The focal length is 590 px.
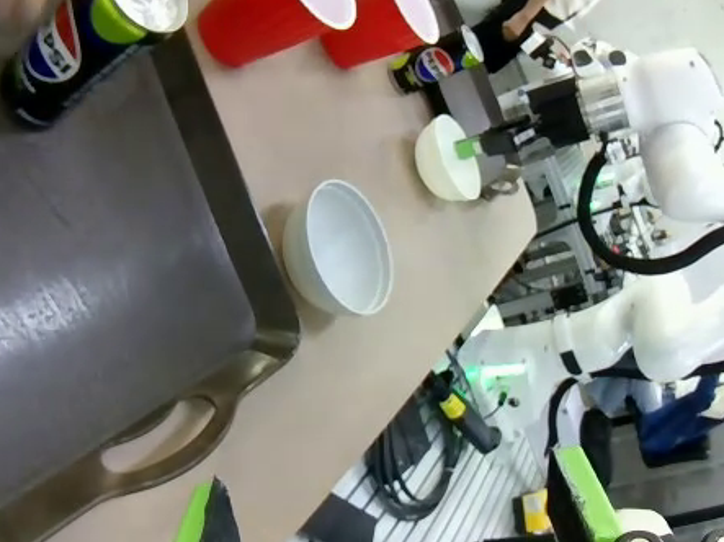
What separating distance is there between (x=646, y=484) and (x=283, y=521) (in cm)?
377.6

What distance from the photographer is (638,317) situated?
0.936m

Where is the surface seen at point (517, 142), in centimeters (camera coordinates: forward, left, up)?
(65.6, -17.9, 14.7)

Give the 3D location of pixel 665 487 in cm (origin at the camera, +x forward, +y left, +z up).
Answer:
(333.0, -197.2, -141.1)

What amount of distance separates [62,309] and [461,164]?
0.567 metres

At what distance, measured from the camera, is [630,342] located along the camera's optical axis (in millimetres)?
960

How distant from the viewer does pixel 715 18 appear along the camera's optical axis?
3779mm

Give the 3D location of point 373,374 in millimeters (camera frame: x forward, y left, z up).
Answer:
(540, -11, -96)

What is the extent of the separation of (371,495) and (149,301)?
1.622 feet

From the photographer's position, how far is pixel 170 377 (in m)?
0.356

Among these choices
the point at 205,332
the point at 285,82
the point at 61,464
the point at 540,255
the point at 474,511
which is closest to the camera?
the point at 61,464

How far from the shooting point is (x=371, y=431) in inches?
20.36

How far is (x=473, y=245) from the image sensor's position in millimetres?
806

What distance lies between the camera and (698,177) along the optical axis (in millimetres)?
552

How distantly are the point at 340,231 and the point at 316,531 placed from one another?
34.5 centimetres

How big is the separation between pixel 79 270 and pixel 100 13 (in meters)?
0.148

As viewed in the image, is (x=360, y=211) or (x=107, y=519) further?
(x=360, y=211)

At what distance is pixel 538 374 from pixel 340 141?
2.199ft

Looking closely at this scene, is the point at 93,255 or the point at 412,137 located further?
the point at 412,137

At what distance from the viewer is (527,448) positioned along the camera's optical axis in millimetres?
1185

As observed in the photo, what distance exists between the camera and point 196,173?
41.0 cm

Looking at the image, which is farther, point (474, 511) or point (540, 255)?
point (540, 255)

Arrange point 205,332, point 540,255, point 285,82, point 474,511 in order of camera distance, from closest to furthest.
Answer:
1. point 205,332
2. point 285,82
3. point 474,511
4. point 540,255
